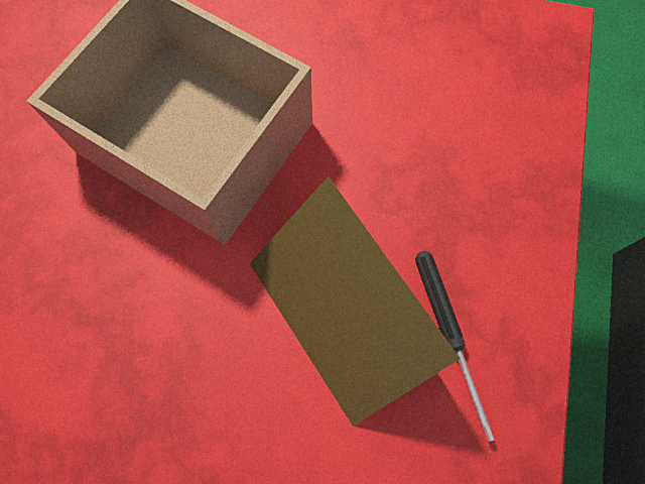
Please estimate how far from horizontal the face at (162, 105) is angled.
0°
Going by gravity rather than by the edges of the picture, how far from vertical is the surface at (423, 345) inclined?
45°
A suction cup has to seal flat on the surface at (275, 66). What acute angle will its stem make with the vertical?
90°
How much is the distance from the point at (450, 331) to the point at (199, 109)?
276 millimetres
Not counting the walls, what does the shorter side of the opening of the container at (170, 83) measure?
119 millimetres
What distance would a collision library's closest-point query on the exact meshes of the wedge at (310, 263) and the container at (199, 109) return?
25 millimetres
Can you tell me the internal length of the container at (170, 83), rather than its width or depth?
143 millimetres
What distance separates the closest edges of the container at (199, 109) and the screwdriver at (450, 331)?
134 millimetres
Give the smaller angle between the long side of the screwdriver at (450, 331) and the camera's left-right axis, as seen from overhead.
73°
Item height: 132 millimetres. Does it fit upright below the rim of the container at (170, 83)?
no
